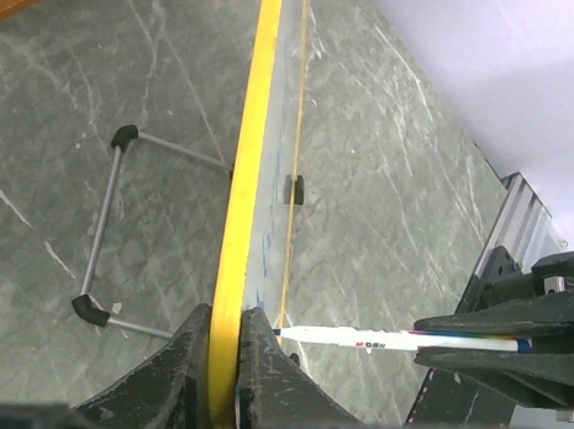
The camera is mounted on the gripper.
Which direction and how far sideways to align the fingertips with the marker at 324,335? 4.2 cm right
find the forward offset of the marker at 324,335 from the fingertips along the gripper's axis about 5.7 cm
